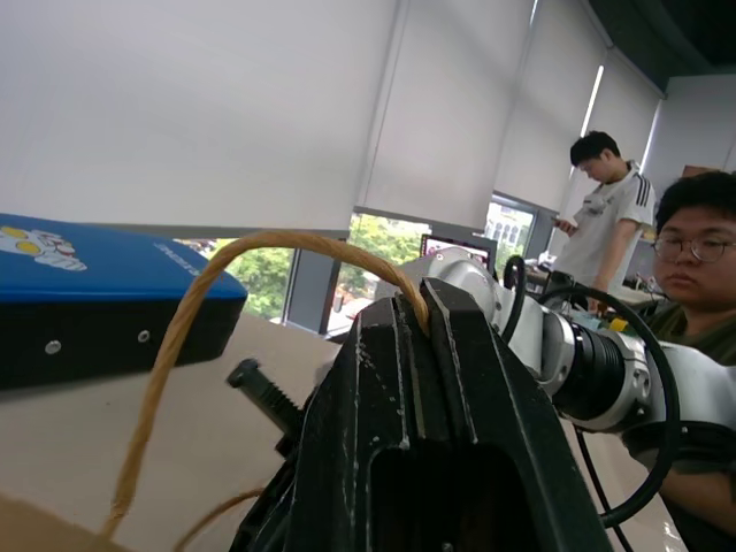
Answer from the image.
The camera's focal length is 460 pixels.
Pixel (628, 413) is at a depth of 273 mm.
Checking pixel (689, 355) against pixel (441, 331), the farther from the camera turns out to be pixel (689, 355).
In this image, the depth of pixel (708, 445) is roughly 262 mm.
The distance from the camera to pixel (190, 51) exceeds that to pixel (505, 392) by 807 mm.
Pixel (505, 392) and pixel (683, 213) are 966 mm apart.
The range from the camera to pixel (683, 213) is 836 mm.
